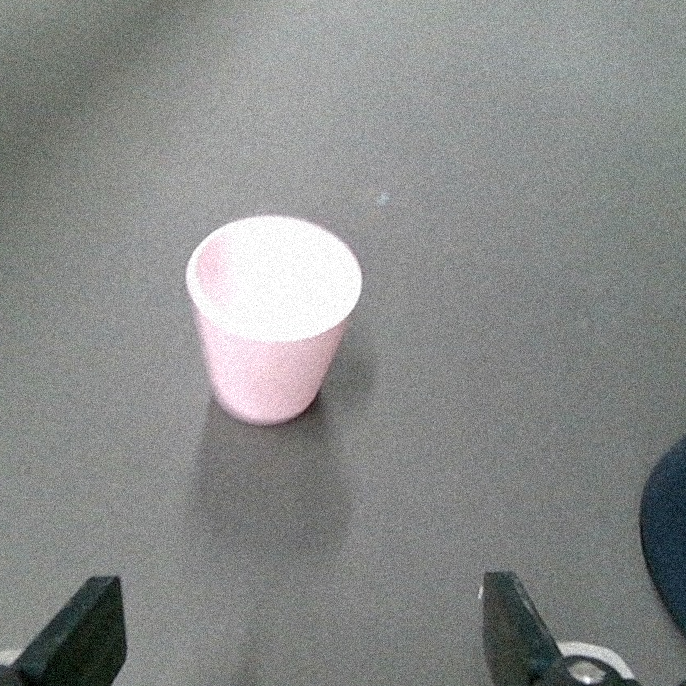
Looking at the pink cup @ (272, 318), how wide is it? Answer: Width-wise, the pink cup @ (272, 318) comes in at 7.1 cm.
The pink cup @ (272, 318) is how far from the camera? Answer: The pink cup @ (272, 318) lies at roughly 32.5 cm from the camera.
